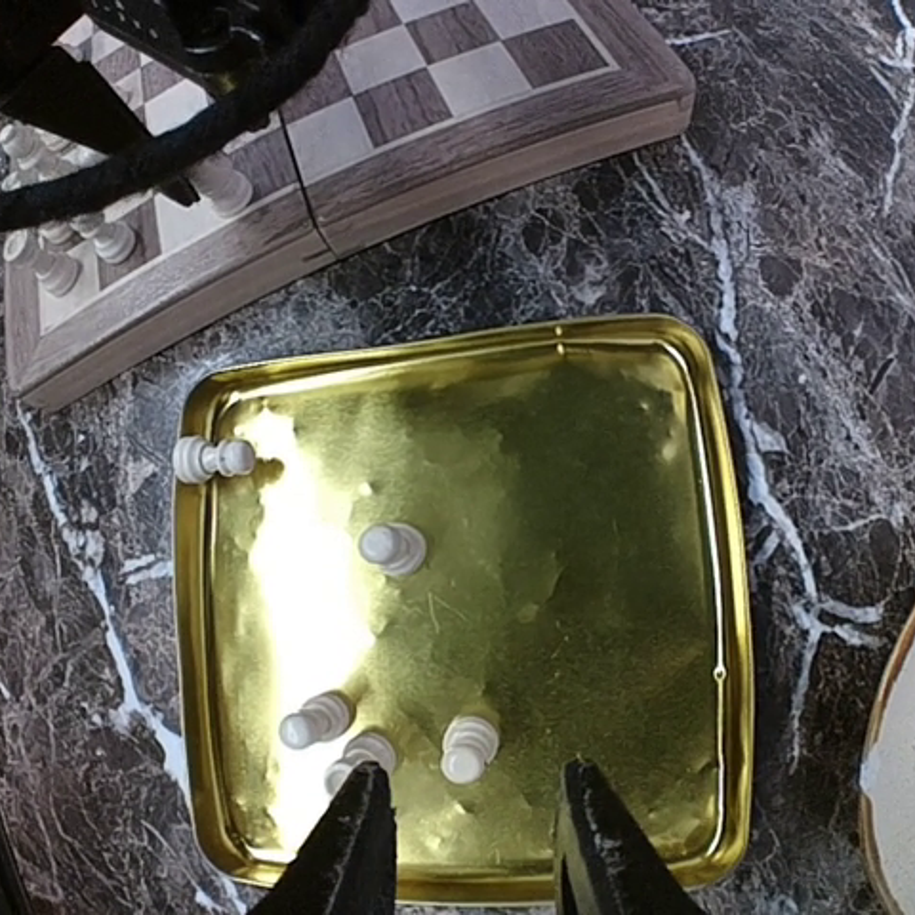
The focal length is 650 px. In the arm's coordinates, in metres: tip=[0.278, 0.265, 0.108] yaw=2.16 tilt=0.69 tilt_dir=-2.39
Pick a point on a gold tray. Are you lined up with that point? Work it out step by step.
Gold tray: at (555, 456)
Going straight down, the gripper lands at: (518, 705)
Gap right in the image: about 0.012 m
Gap up in the image: about 0.075 m
Image right, in the arm's axes = (cos(yaw), sin(yaw)) = (cos(2.16), sin(2.16)) = (-0.556, 0.831)
Image up, in the arm's axes = (-sin(yaw), cos(yaw)) = (-0.831, -0.556)
Move = gap right * image right + gap up * image up = 0.012 * (-0.556, 0.831) + 0.075 * (-0.831, -0.556) = (-0.069, -0.032) m
New position = tip + move = (0.278, 0.265) + (-0.069, -0.032) = (0.209, 0.233) m
Distance to move = sqrt((-0.069)^2 + (-0.032)^2) = 0.076 m
Lined up (within 0.02 m)? 0.076 >= 0.02, so no
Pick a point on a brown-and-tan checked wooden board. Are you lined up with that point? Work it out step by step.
Brown-and-tan checked wooden board: at (448, 103)
Going straight down, the gripper lands at: (518, 705)
Gap right in the image: about -0.018 m
Gap up in the image: about 0.198 m
Image right, in the arm's axes = (cos(yaw), sin(yaw)) = (cos(2.16), sin(2.16)) = (-0.556, 0.831)
Image up, in the arm's axes = (-sin(yaw), cos(yaw)) = (-0.831, -0.556)
Move = gap right * image right + gap up * image up = -0.018 * (-0.556, 0.831) + 0.198 * (-0.831, -0.556) = (-0.155, -0.125) m
New position = tip + move = (0.278, 0.265) + (-0.155, -0.125) = (0.123, 0.140) m
Distance to move = sqrt((-0.155)^2 + (-0.125)^2) = 0.199 m
Lined up (within 0.02 m)? 0.199 >= 0.02, so no
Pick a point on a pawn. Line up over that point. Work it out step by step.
Pawn: at (56, 271)
Going straight down, the gripper lands at: (518, 705)
Gap right in the image: about -0.171 m
Gap up in the image: about 0.149 m
Image right, in the arm's axes = (cos(yaw), sin(yaw)) = (cos(2.16), sin(2.16)) = (-0.556, 0.831)
Image up, in the arm's axes = (-sin(yaw), cos(yaw)) = (-0.831, -0.556)
Move = gap right * image right + gap up * image up = -0.171 * (-0.556, 0.831) + 0.149 * (-0.831, -0.556) = (-0.029, -0.225) m
New position = tip + move = (0.278, 0.265) + (-0.029, -0.225) = (0.249, 0.040) m
Distance to move = sqrt((-0.029)^2 + (-0.225)^2) = 0.227 m
Already lined up (within 0.02 m)? 0.227 >= 0.02, so no
